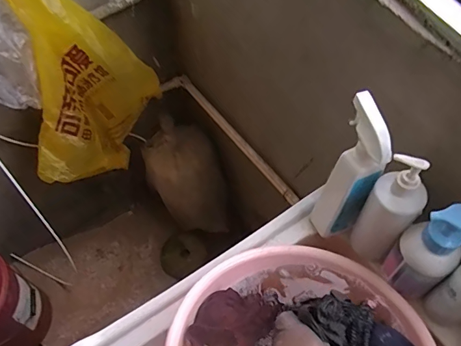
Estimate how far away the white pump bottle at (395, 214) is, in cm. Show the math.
Edges: (418, 157), (366, 260)
Physical size ~ 16.2 cm
Apparent size = sqrt((418 - 366)**2 + (260 - 157)**2) = 115 px
Focal length ~ 410 px
Distance = focal length * physical size / apparent size = 410 * 16.2 / 115 = 57.8 cm
